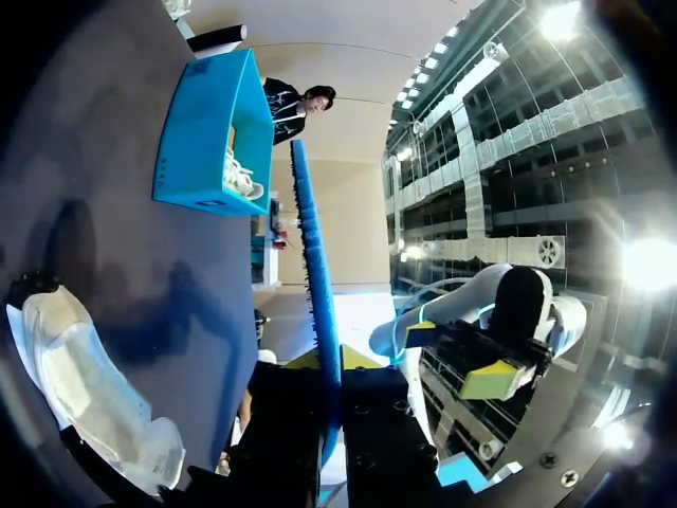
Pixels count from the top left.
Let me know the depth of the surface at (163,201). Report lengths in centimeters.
30 cm, roughly.

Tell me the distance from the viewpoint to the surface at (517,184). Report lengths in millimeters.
3196 mm or so.

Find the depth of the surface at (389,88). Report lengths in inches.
Maybe 66 in.

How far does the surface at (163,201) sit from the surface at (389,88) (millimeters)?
Estimated: 2256 mm.

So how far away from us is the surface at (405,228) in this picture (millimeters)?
Depth: 7038 mm.

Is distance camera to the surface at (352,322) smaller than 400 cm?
yep

